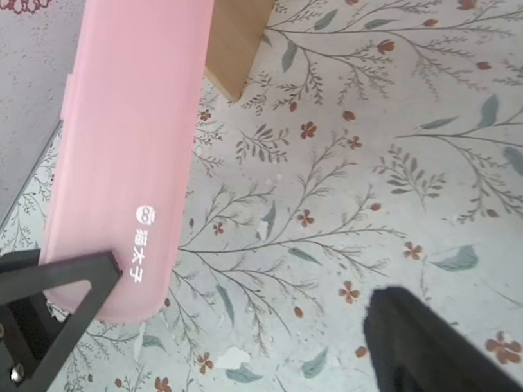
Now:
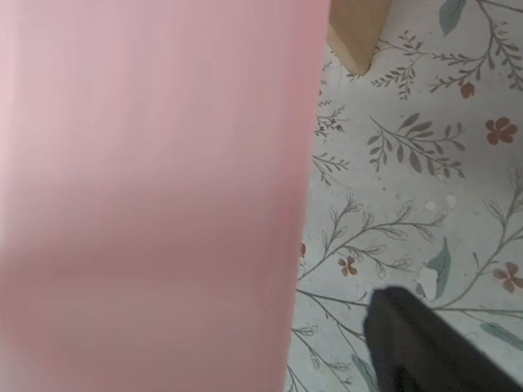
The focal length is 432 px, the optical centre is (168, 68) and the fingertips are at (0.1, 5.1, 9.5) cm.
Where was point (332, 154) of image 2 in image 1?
[214, 156]
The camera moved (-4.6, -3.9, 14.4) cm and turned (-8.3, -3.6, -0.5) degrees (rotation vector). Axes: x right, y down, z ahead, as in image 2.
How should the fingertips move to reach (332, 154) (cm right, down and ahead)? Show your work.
In image 1: (214, 156)
Lens distortion: small
Corrected for the turn = (214, 156) rotated by (8.3, 3.6, 0.5) degrees = (240, 93)
Disparity in x = 240 - 332 = -92 px
Pixels from centre = 240 - 168 = 72 px
Depth = (focal length * move right - pixels from centre * move ahead) / disparity = (432 * (-4.6) - 72 * 14.4) / (-92) = (-1987.2 - 1036.8) / (-92) = -3024 / (-92) = 32.9 cm
Right of the camera ≈ 12.5 cm
Down from the camera ≈ 6.1 cm
From the fingertips = (right, down, depth) - fingertips = (12.5, 6.1, 32.9) - (0.1, 5.1, 9.5) = (12.4, 1.0, 23.4) cm
Between the fingers? no
